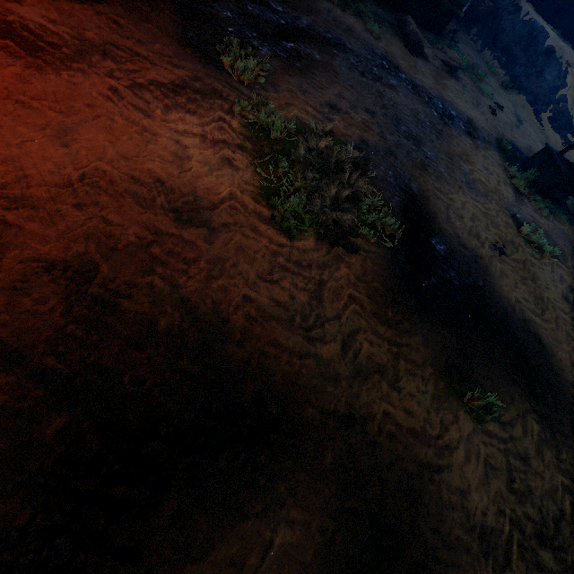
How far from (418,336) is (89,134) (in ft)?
15.2

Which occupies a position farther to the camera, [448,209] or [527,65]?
[527,65]

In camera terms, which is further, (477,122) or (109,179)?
(477,122)

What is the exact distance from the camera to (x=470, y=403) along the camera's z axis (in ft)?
12.5

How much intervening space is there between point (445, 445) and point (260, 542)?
2358 mm

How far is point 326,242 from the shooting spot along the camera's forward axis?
3965 millimetres

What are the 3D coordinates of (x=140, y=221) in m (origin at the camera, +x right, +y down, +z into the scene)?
(-1.48, -0.66, 2.90)

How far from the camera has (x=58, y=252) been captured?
2457 millimetres

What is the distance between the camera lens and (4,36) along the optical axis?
122 inches

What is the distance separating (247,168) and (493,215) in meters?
6.26

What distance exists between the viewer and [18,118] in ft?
9.18

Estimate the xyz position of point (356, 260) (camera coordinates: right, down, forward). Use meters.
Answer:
(0.98, -0.37, 4.03)

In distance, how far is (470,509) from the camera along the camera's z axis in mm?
3145

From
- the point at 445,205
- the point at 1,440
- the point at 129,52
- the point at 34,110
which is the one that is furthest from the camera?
the point at 445,205

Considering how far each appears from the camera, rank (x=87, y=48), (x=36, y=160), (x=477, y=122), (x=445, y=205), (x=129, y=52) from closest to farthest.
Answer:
(x=36, y=160), (x=87, y=48), (x=129, y=52), (x=445, y=205), (x=477, y=122)

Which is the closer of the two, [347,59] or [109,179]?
[109,179]

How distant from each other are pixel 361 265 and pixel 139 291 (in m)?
2.82

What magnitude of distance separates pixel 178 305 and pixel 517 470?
15.4ft

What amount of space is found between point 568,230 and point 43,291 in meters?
13.1

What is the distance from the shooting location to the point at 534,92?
50.2ft

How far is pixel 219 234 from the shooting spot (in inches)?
129

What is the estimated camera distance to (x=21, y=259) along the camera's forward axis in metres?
2.31

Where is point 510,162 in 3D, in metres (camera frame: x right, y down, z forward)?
(7.30, -4.05, 9.36)
